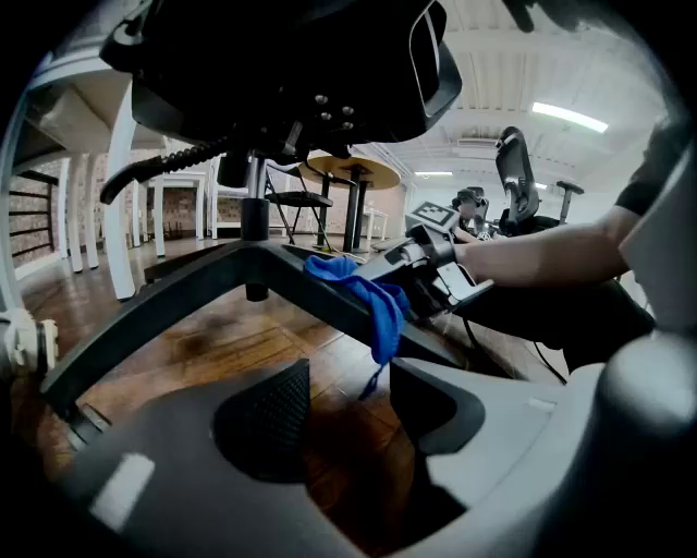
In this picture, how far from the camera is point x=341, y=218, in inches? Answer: 146.5 in
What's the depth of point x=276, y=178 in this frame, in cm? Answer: 227.4 cm
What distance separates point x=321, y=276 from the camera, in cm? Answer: 19.8 cm
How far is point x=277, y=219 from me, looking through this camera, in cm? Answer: 256.9 cm
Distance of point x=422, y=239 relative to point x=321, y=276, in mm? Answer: 144 mm
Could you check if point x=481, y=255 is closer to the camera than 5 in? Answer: no
